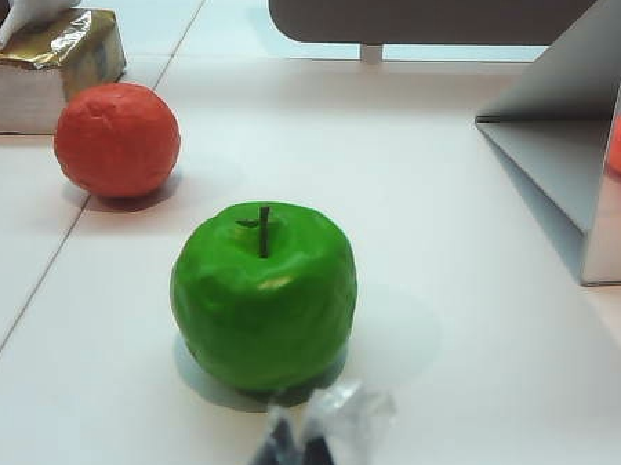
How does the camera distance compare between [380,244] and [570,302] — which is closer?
[570,302]

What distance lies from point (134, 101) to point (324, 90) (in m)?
0.228

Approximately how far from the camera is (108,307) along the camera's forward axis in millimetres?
335

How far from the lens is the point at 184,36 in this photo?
2.265 ft

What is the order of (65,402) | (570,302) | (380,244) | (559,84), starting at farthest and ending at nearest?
(559,84) > (380,244) > (570,302) > (65,402)

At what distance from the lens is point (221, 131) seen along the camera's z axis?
1.640ft

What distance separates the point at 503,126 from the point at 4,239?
0.366 meters

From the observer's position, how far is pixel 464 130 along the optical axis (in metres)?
0.502

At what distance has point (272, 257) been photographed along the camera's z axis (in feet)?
0.845

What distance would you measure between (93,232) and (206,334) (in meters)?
0.169

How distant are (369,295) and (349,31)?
0.356 metres

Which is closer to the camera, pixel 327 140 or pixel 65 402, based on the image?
pixel 65 402

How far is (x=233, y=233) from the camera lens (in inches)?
10.55

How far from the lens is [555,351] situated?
0.302 meters

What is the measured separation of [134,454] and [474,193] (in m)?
0.267

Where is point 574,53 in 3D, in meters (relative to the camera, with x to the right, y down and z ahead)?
(0.165, -0.112, 0.377)

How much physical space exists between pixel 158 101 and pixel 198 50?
284 mm

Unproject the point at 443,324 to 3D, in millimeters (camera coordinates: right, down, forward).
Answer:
(68, 47, 318)

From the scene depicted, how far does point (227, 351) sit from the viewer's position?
25.2cm

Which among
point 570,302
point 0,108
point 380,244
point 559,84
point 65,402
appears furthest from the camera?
point 0,108

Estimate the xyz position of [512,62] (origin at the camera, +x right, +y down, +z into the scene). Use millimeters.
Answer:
(210, -176, 630)

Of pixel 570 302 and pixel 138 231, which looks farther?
pixel 138 231

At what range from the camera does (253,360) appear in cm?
25.3
